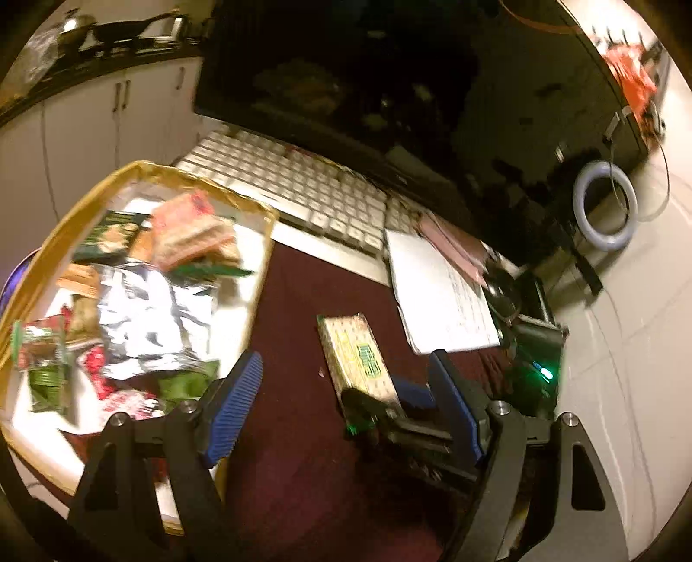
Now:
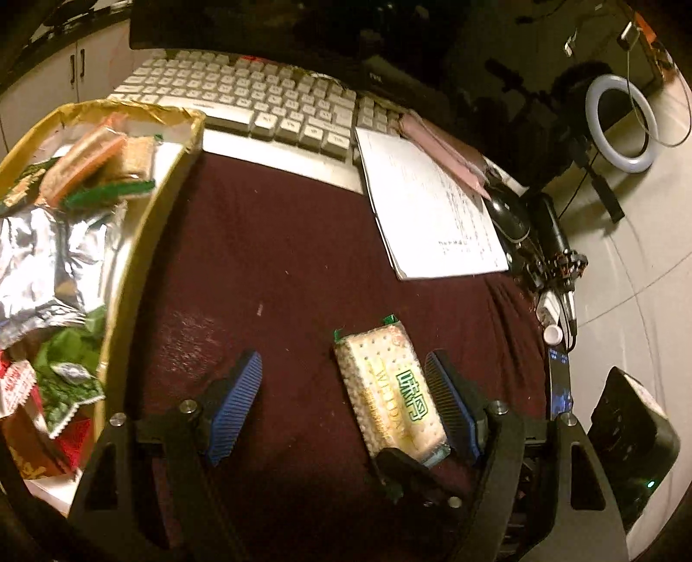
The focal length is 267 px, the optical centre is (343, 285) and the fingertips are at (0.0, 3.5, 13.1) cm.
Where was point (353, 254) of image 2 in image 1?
[383, 336]
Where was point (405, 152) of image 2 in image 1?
[422, 251]
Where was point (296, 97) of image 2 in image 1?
[341, 197]
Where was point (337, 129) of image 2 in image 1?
[372, 231]
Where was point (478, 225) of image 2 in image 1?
[476, 308]
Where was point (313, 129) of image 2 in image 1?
[355, 230]
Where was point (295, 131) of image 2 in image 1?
[341, 231]
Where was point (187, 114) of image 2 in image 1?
[262, 207]
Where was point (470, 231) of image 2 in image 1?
[468, 313]
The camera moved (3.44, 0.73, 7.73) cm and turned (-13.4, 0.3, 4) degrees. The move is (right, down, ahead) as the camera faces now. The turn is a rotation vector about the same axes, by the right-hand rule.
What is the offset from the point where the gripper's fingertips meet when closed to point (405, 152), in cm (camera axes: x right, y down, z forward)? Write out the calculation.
In image 1: (422, 251)
Lens distortion: too large to triangulate
Estimated depth ≈ 26.1 cm
Right of the camera ≈ 6.7 cm
Down from the camera ≈ -14.6 cm
Offset = (right, down, depth) − fingertips = (6.7, -14.6, 26.1) − (0.0, 3.5, 13.1) = (6.7, -18.1, 13.0) cm
Between the fingers? no
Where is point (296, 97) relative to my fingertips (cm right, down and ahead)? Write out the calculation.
In image 1: (341, 197)
Lens distortion: too large to triangulate
Estimated depth ≈ 22.8 cm
Right of the camera ≈ -5.0 cm
Down from the camera ≈ -20.0 cm
Offset = (right, down, depth) − fingertips = (-5.0, -20.0, 22.8) − (0.0, 3.5, 13.1) = (-5.0, -23.5, 9.7) cm
Between the fingers? no
